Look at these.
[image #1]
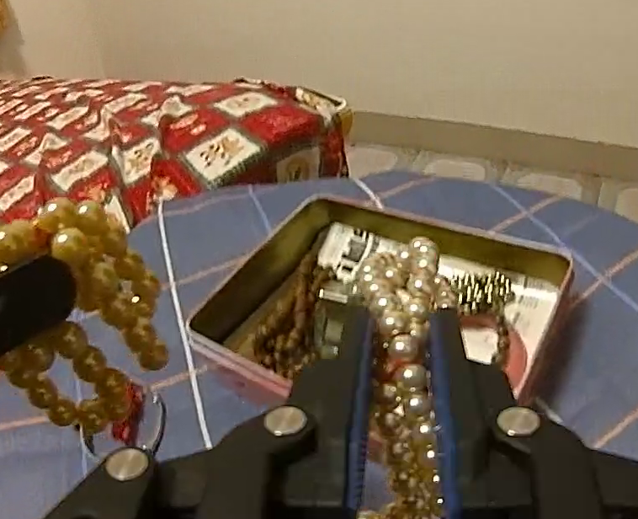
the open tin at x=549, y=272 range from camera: 30.2cm.
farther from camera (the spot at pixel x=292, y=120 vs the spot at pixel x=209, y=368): The spot at pixel x=292, y=120.
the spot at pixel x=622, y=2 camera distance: 98.1cm.
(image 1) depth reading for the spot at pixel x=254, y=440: 7.9cm.
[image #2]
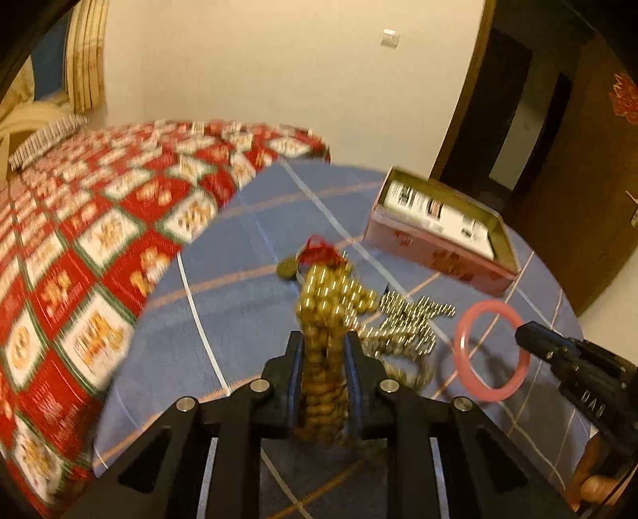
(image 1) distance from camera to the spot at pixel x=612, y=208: 121.4cm.
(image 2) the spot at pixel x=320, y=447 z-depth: 12.7cm.
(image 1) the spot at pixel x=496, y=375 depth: 9.5cm.
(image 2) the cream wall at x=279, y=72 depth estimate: 104.9cm.
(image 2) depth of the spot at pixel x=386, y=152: 127.3cm.
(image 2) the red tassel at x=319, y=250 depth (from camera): 23.2cm.
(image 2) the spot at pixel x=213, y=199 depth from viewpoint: 29.0cm.
